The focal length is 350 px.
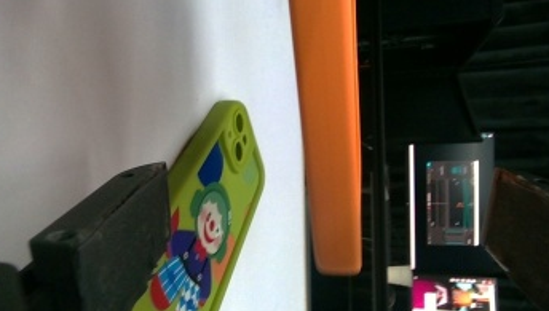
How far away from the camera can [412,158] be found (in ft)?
5.13

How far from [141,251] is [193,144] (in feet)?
0.36

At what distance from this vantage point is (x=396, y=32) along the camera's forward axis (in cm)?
126.6

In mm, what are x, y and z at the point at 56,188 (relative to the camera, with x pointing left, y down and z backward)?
(69, 11, -114)

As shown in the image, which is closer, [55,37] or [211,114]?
[55,37]

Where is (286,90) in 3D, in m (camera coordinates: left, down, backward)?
(-0.013, -0.069, -0.365)

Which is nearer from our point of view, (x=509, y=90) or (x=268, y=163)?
(x=268, y=163)

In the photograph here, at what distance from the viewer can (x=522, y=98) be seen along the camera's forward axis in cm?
169.0

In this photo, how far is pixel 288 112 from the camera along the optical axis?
0.37 meters

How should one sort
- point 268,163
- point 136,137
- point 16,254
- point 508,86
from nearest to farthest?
point 16,254 → point 136,137 → point 268,163 → point 508,86

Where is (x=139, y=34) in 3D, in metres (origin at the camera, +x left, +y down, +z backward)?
(0.058, -0.053, -0.152)

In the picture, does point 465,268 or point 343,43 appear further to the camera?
point 465,268

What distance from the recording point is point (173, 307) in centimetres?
15.3

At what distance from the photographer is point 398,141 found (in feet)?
4.82

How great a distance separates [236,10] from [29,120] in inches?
7.03

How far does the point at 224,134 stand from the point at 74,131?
8.9 centimetres

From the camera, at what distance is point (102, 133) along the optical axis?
132 millimetres

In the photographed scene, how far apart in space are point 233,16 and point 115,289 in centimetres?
21.7

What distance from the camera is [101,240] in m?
0.06

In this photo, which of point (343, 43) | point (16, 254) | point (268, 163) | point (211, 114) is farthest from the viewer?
point (268, 163)

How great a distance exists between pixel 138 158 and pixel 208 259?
66mm

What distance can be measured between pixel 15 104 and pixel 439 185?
165.7 cm

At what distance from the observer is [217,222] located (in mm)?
194
